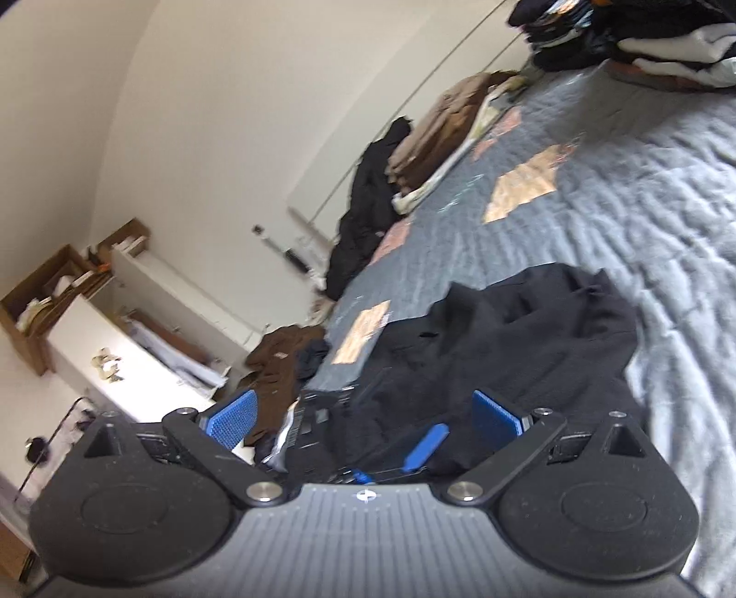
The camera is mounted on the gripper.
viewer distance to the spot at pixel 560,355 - 0.23 metres
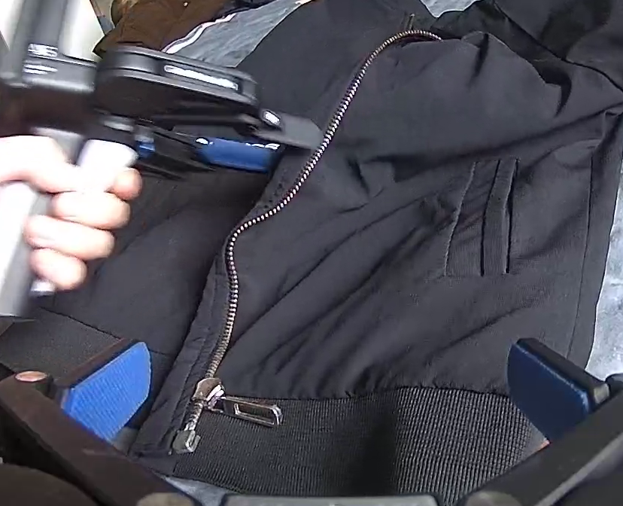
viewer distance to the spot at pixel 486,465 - 0.20 metres
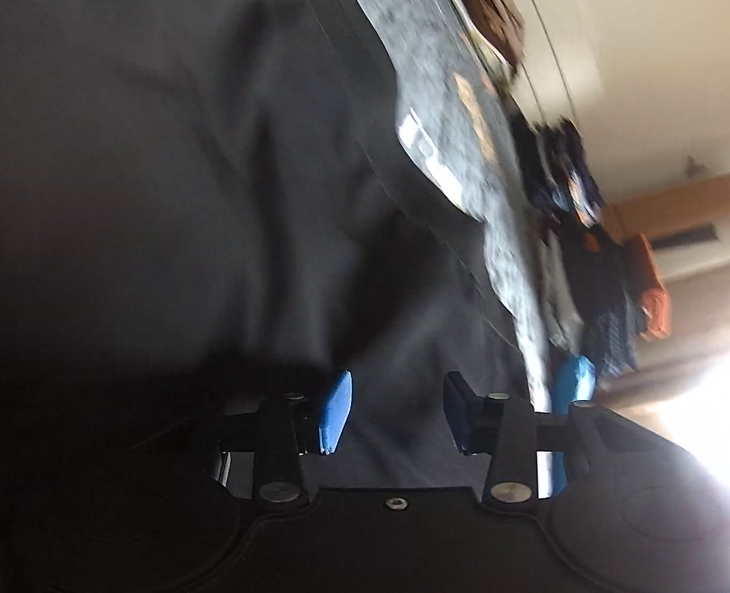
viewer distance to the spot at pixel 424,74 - 0.43 metres
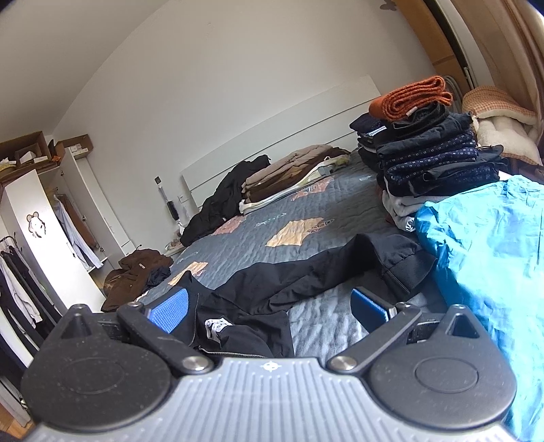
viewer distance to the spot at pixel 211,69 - 1.66 metres
